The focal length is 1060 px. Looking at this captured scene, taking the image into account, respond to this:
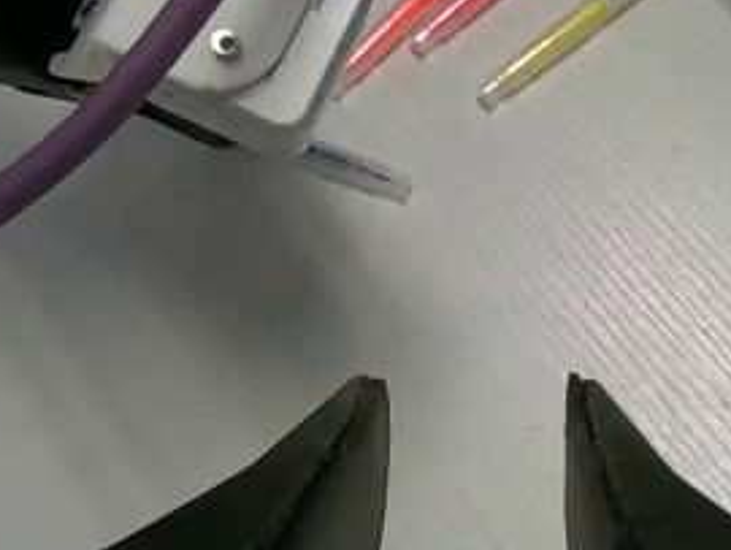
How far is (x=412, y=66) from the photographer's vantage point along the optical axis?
1.251 ft

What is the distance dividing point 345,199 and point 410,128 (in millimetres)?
34

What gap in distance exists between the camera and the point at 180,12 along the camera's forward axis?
198 millimetres

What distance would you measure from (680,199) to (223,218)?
0.157 m

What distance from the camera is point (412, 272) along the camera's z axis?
353 millimetres

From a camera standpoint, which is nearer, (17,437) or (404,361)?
(404,361)

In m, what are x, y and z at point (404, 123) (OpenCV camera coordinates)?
(0.015, -0.053, 0.374)

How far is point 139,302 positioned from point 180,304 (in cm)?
1.5

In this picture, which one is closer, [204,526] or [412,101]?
[204,526]

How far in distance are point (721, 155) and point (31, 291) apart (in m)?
0.242

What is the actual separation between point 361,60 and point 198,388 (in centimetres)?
12.7

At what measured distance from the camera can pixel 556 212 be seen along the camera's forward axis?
13.67 inches

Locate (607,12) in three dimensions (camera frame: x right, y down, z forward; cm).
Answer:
(8.5, -9.2, 36.2)

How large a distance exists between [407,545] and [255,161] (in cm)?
14.6

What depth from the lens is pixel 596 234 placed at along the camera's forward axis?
0.341 m

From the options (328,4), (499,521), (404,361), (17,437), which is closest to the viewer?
(328,4)

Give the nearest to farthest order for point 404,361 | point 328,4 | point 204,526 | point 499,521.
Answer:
point 204,526 < point 328,4 < point 499,521 < point 404,361

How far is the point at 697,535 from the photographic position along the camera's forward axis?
87 mm

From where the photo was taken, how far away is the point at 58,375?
14.73 inches

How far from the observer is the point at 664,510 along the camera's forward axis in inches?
3.68

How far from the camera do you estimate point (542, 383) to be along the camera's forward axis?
1.078 ft

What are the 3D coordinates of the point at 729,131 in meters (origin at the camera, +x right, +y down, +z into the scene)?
(0.121, -0.048, 0.341)
